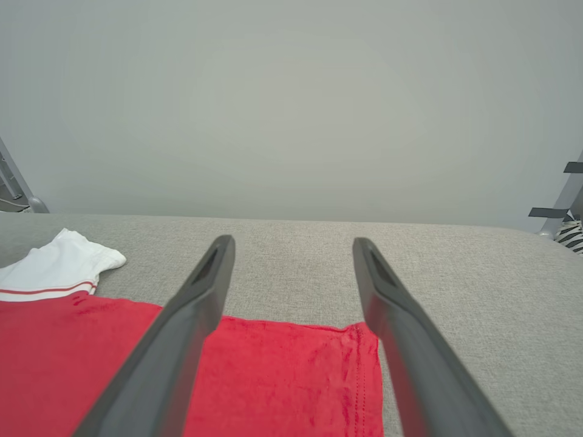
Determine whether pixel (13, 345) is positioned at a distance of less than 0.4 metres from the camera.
yes
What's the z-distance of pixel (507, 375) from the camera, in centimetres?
roughly 22.7 centimetres
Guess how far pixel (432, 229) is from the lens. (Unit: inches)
roughly 16.0 inches
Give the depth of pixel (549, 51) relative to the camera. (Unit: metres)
roughly 0.411 metres
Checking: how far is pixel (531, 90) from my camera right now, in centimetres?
roughly 44.3 centimetres
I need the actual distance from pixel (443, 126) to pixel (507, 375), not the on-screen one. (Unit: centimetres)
roughly 38.9 centimetres
